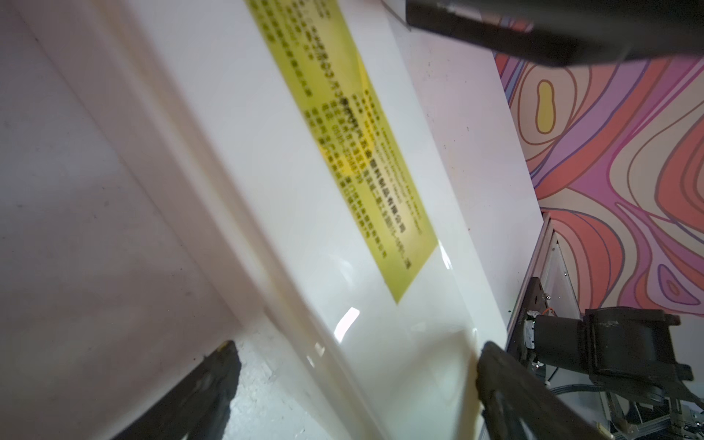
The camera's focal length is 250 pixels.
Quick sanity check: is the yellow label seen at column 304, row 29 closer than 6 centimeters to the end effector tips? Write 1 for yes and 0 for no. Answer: 0
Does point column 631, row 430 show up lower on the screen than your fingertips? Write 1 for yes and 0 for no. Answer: 1
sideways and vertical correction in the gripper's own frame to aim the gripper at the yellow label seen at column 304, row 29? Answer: 1.2 centimeters to the left, 9.9 centimeters up
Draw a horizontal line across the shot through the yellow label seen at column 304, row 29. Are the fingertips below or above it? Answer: below
